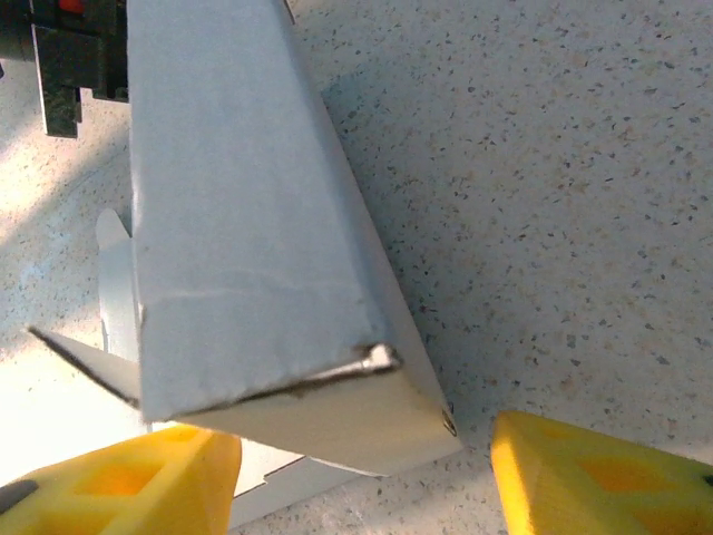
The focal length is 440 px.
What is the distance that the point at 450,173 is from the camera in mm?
198

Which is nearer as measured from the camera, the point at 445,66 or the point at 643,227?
the point at 643,227

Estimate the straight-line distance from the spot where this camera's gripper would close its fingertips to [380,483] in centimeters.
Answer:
10.0

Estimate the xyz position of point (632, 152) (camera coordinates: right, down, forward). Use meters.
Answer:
(0.105, -0.046, 0.165)

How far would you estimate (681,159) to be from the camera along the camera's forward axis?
0.516 ft

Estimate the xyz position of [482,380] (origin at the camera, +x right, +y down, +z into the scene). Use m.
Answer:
(0.049, 0.042, 0.170)

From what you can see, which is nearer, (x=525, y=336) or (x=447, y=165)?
(x=525, y=336)

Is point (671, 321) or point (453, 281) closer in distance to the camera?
point (671, 321)

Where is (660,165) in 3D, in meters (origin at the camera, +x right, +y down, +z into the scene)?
(0.112, -0.039, 0.160)

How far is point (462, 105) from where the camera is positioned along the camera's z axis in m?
0.203

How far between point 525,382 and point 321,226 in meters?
0.132

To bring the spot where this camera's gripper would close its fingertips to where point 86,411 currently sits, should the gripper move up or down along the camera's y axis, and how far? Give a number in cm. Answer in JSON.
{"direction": "down", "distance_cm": 5.3}

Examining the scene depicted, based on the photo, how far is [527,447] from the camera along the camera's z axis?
0.243 ft

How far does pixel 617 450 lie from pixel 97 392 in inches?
11.45

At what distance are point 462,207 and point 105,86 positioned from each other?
148 millimetres

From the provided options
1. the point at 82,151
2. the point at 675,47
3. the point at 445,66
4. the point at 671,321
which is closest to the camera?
the point at 671,321

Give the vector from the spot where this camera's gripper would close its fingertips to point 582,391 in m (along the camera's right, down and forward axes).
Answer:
(0.078, 0.008, 0.061)

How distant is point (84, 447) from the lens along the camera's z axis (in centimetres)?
26.4

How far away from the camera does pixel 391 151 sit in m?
0.215

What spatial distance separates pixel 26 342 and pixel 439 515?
1.051ft

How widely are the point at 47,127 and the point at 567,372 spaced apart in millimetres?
208

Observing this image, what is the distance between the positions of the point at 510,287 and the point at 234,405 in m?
0.143

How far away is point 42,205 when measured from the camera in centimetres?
35.8

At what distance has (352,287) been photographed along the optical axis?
0.056m

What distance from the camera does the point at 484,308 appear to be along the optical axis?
0.579 feet

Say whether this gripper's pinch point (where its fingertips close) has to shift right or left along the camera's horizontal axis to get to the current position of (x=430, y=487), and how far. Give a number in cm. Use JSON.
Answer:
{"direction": "right", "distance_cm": 2.7}

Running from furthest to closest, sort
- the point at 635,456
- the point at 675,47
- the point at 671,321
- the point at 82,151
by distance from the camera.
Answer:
the point at 82,151
the point at 675,47
the point at 671,321
the point at 635,456
